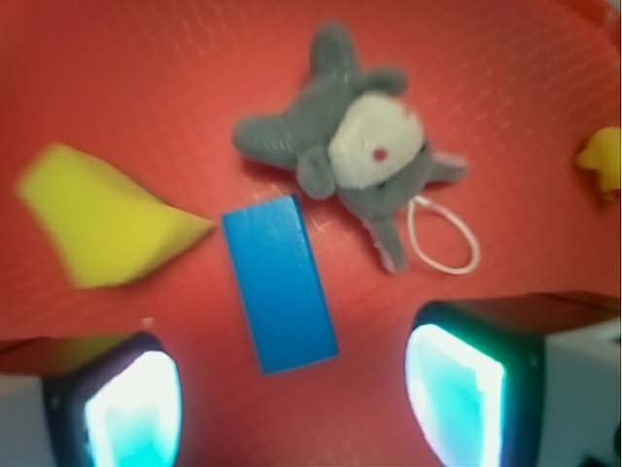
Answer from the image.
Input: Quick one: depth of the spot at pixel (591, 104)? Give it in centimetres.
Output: around 13.5 cm
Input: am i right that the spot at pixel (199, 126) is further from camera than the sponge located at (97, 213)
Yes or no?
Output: yes
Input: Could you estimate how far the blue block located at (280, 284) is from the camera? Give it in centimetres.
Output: around 11.3 cm
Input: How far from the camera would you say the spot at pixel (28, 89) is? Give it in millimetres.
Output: around 135 mm
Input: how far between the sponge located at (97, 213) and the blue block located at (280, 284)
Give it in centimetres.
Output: around 6.5 cm
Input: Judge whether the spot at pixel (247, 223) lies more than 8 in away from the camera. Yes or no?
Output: no
